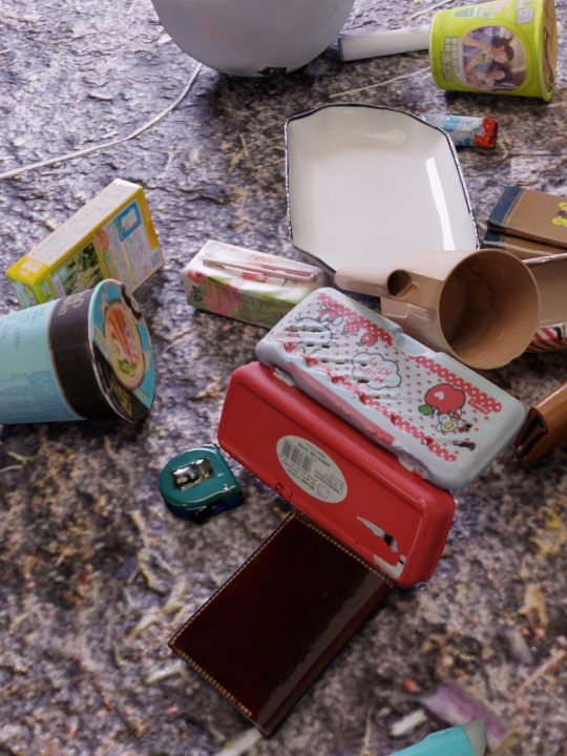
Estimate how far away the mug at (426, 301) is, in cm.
70.4
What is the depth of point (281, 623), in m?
0.606
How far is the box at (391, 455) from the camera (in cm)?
66.1
